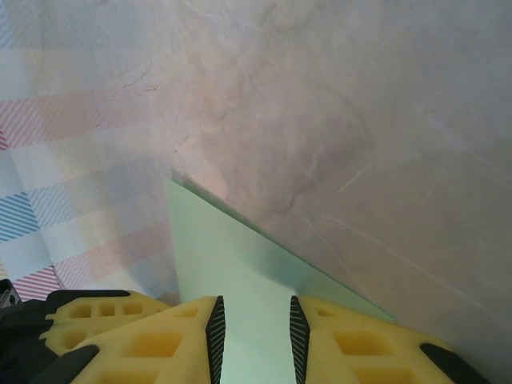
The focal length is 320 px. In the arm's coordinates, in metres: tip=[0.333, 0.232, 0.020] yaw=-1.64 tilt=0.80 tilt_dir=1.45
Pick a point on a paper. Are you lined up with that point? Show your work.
Paper: pixel (226, 260)
Where the gripper would land, going straight down: (279, 295)
Error right in the image ≈ -0.025 m
Error up in the image ≈ 0.000 m
Image right, in the arm's axes = (cos(yaw), sin(yaw)) = (cos(-1.64), sin(-1.64)) = (-0.069, -0.998)
Image up, in the arm's axes = (-sin(yaw), cos(yaw)) = (0.998, -0.069)
Move = error right × image right + error up × image up = -0.025 × (-0.069, -0.998) + 0.000 × (0.998, -0.069) = (0.002, 0.025) m
Target = tip + move = (0.333, 0.232) + (0.002, 0.025) = (0.335, 0.257) m
Distance to move = √(0.002² + 0.025²) = 0.025 m
Lined up (within 0.02 m)? 0.025 ≥ 0.02, so no
